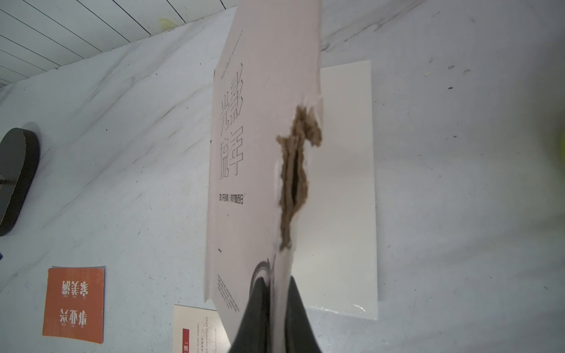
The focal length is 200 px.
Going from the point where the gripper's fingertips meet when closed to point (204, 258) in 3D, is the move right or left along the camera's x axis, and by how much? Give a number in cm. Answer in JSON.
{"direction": "left", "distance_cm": 8.8}

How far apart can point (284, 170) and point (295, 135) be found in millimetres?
12

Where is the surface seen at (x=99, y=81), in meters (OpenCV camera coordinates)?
(-0.324, -0.164, 0.364)

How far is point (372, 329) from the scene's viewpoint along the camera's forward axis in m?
0.184

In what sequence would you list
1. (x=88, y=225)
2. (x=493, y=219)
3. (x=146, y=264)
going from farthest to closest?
(x=88, y=225) > (x=146, y=264) > (x=493, y=219)

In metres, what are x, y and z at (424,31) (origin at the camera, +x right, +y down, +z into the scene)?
(0.152, -0.137, 0.199)

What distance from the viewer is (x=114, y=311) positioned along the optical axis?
288 millimetres

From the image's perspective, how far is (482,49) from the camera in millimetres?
182

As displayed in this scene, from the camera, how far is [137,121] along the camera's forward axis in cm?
31.7

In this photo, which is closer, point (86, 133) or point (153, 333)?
point (153, 333)

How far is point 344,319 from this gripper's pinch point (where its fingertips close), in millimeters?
143

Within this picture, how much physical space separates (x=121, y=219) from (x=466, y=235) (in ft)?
1.384

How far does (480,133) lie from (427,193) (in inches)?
2.58

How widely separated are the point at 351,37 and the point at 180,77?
0.243 m

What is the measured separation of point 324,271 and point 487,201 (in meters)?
0.153

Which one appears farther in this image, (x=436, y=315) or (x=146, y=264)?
(x=146, y=264)

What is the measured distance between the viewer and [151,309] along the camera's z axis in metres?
0.266

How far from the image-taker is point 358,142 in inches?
8.13

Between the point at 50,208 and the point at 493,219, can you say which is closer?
the point at 493,219

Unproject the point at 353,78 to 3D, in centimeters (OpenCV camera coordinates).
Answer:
(8.7, -9.9, 21.6)

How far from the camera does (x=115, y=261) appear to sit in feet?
0.978

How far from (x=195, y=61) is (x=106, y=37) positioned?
21.3cm

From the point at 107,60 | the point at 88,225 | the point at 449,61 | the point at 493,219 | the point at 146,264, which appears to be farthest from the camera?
the point at 107,60

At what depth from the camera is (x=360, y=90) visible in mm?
212

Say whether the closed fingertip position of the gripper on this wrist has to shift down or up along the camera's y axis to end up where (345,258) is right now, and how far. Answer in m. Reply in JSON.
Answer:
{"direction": "down", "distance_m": 0.026}

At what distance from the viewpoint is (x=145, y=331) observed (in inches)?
10.47

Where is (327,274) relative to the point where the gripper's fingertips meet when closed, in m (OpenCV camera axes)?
(0.053, 0.042, 0.106)
